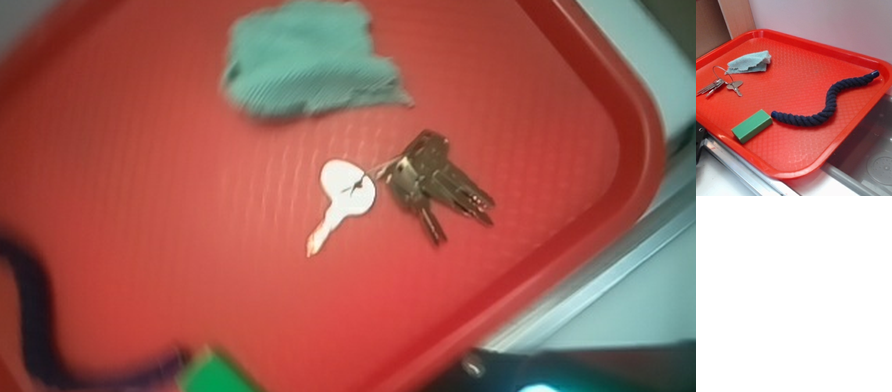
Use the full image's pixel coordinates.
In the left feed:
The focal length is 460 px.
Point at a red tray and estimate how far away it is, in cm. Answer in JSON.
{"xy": [92, 183], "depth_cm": 27.9}
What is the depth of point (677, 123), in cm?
25.3
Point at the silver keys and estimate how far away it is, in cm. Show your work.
Pixel: (406, 192)
Opposite edges: (415, 212), (462, 173)
Size in pixels = sqrt((462 - 415)**2 + (212 - 173)**2) = 61 px
Real size ~ 3.5 cm
Depth = focal length * real size / size in pixels = 460 * 3.5 / 61 = 26.4 cm
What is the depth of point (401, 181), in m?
0.26
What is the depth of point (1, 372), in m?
0.28
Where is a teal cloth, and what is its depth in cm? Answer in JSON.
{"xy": [304, 59], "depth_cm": 26.1}
